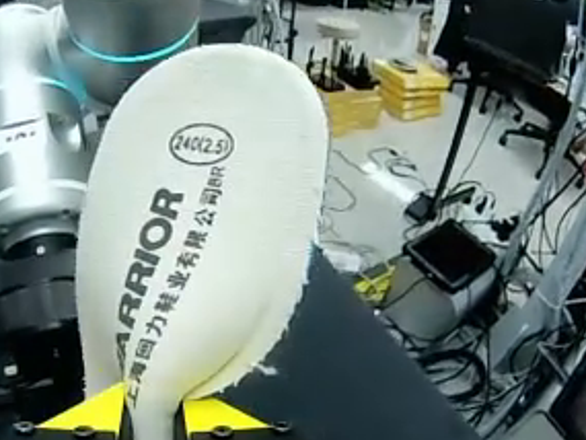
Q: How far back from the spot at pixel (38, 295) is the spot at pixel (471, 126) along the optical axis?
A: 264.2 cm
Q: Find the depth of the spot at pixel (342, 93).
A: 227.0 cm
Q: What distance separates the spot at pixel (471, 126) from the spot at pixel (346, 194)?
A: 146.3 cm
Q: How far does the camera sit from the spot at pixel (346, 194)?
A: 197.8 cm
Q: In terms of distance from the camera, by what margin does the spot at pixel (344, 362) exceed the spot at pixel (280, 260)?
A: 25.0 cm
